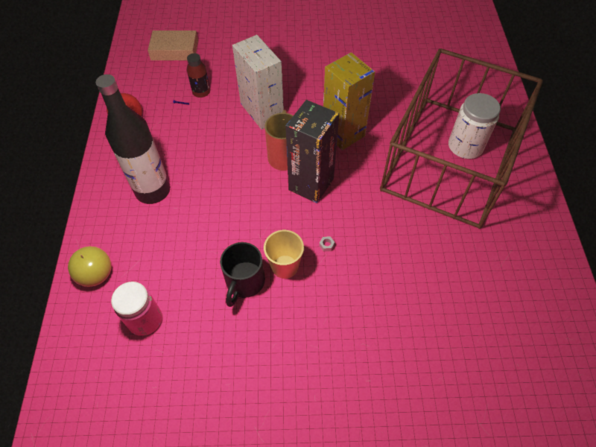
Depth order question: does the spot at (286,57) come after the box at (311,150) going away from the camera?
a: Yes
b: No
a
Which one is farther, camera-wise: the spot at (23,333) or the cup at (284,252)?
a: the spot at (23,333)
b: the cup at (284,252)
a
need distance the cup at (284,252) to the box at (311,150)
a: 205 millimeters
b: 337 millimeters
a
Give the 3D distance separating the spot at (217,245) and the spot at (23,333).
a: 621 millimeters
b: 977 millimeters
c: 394 millimeters
b
